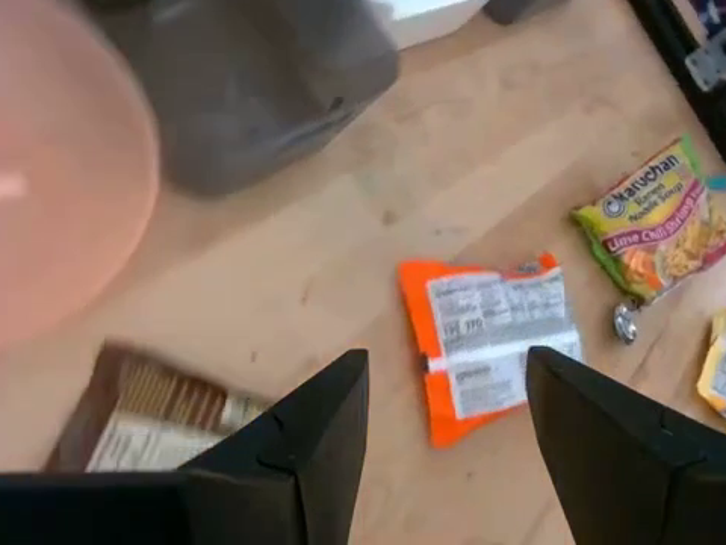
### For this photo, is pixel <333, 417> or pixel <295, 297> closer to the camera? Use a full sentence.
In this photo, of pixel <333, 417> and pixel <295, 297>, the one closer to the camera is pixel <333, 417>.

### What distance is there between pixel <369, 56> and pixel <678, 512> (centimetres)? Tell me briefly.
The straight-line distance between pixel <369, 56> and pixel <678, 512> is 28.7 centimetres.

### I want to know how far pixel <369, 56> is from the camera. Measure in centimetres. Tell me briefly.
The camera is separated from pixel <369, 56> by 29.3 centimetres.

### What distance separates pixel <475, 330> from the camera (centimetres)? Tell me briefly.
Pixel <475, 330> lies at roughly 33.3 centimetres from the camera.

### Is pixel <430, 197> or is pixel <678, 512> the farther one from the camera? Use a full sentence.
Comparing pixel <678, 512> and pixel <430, 197>, the more distant object is pixel <430, 197>.

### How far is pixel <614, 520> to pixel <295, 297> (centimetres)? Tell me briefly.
The Euclidean distance from pixel <614, 520> to pixel <295, 297> measures 25.3 centimetres.

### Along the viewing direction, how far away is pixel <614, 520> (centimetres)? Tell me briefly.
The picture puts pixel <614, 520> at a depth of 6.8 centimetres.

